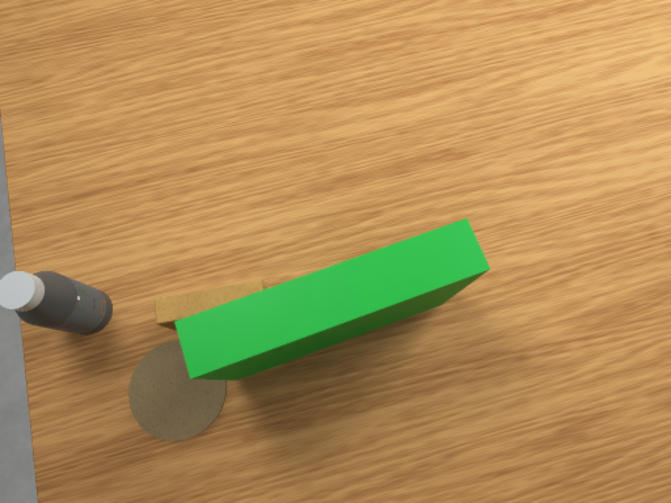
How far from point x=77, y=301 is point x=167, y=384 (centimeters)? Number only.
11

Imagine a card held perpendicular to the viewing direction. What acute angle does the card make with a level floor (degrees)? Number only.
15

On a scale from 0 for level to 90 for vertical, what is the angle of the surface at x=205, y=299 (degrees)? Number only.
0

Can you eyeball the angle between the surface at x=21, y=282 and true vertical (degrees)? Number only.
90

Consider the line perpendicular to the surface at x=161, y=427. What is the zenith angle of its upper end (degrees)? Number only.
0

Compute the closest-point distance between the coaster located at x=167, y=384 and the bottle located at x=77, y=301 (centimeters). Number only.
5

